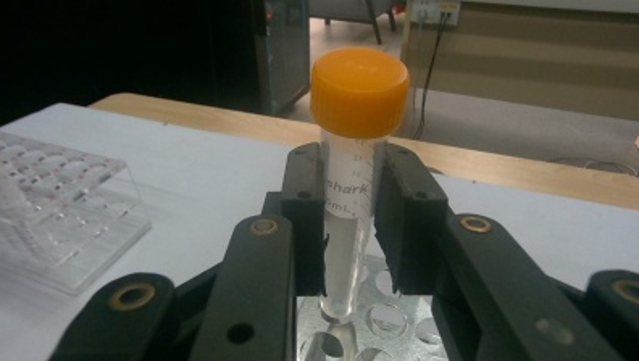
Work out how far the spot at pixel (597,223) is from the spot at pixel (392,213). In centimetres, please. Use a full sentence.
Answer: The estimated distance from the spot at pixel (392,213) to the spot at pixel (597,223) is 33.3 centimetres.
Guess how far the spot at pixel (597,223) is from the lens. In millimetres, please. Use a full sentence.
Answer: Along the camera's viewing axis, the spot at pixel (597,223) is 316 millimetres out.
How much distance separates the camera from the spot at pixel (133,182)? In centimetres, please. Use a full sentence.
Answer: The range from the camera to the spot at pixel (133,182) is 36.9 centimetres.
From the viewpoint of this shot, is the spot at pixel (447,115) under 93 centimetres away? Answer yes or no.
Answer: No
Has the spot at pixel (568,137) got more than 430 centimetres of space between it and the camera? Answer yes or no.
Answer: No
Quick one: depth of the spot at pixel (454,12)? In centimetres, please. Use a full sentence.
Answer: Relative to the camera, the spot at pixel (454,12) sits at a depth of 127.4 centimetres.
